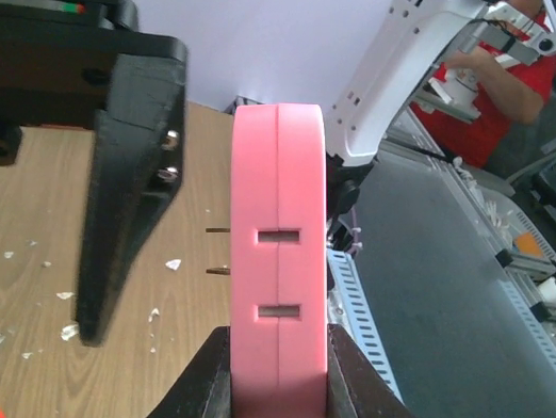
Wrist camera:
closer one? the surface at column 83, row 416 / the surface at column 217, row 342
The surface at column 217, row 342
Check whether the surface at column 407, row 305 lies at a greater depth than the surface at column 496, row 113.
No
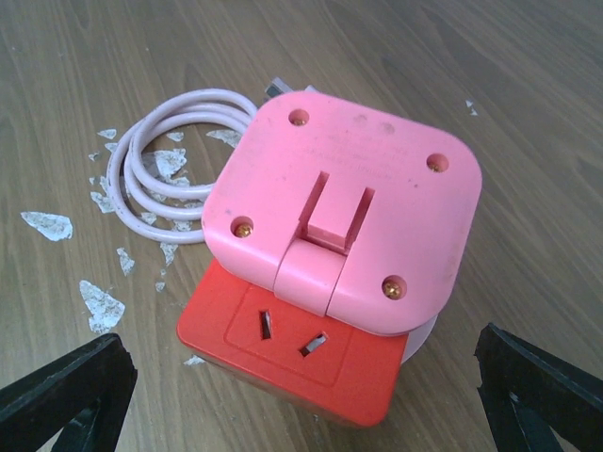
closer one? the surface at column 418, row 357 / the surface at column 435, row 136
The surface at column 435, row 136
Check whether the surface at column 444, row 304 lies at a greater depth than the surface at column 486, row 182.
No
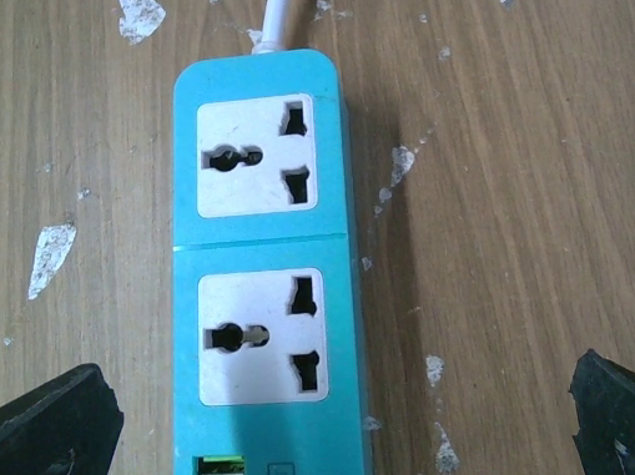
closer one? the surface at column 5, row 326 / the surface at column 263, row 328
The surface at column 263, row 328
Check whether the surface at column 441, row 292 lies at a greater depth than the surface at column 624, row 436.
Yes
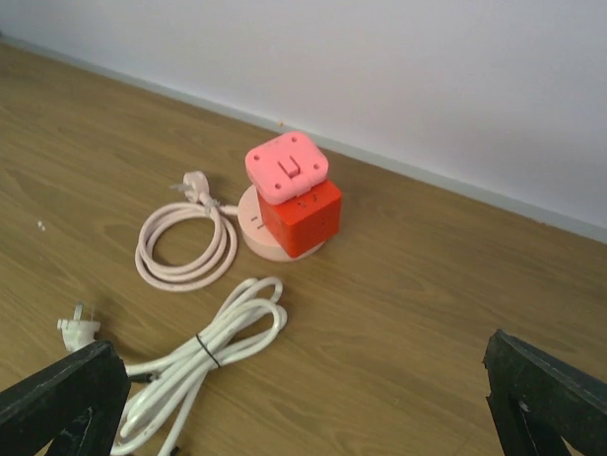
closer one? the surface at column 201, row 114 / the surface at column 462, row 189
The surface at column 462, row 189
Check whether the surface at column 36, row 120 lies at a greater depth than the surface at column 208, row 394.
Yes
